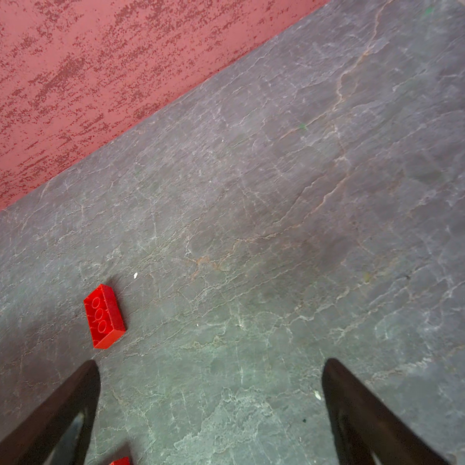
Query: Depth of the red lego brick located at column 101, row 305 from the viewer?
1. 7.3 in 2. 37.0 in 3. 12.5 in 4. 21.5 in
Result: 3. 12.5 in
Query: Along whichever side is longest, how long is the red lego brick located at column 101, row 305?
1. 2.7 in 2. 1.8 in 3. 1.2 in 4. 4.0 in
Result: 1. 2.7 in
